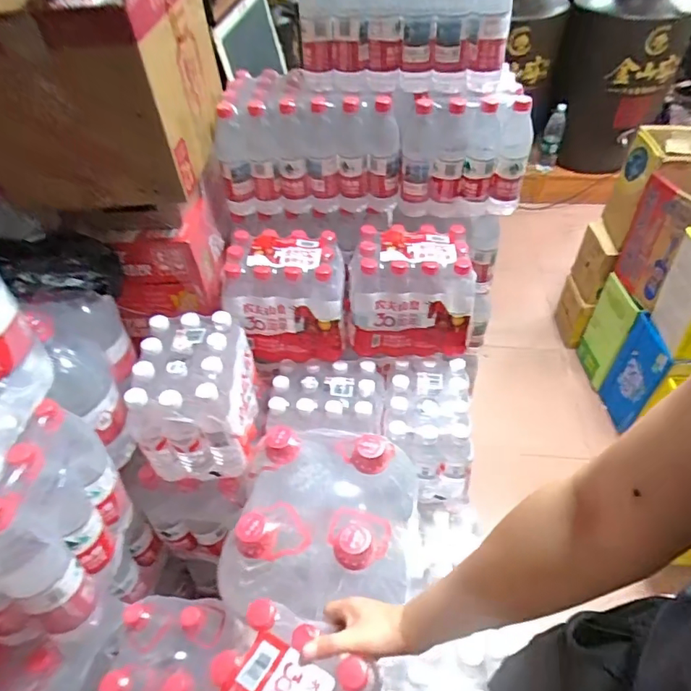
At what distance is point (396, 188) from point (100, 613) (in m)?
0.942

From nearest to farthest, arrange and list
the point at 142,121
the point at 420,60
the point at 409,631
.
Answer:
1. the point at 409,631
2. the point at 142,121
3. the point at 420,60

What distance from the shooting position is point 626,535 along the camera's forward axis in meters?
0.373

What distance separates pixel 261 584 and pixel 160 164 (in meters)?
0.741

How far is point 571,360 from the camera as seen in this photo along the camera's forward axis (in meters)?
1.977

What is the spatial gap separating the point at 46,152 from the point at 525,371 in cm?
170.7

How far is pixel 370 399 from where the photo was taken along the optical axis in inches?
41.37

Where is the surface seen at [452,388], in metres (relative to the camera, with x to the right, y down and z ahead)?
(0.223, 0.091, 1.062)

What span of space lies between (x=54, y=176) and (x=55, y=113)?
134 millimetres

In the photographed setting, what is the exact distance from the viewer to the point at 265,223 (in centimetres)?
114.6

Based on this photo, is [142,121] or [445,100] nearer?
[142,121]

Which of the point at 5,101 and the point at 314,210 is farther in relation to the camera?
the point at 314,210

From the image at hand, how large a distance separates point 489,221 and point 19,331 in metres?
0.916

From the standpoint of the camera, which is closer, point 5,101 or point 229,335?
point 5,101

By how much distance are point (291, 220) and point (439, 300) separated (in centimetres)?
38.3

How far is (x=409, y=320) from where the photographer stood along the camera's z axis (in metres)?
1.042

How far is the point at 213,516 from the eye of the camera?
1026mm

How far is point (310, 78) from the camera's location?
998 millimetres

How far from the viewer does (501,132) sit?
955 mm

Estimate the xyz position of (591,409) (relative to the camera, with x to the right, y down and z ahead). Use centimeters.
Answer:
(92.1, 24.2, 191.9)

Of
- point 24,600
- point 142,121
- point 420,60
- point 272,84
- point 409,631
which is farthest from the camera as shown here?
point 272,84

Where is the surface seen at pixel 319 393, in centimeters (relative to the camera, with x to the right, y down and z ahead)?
(-5.4, 9.9, 105.4)

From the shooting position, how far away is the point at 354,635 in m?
0.545
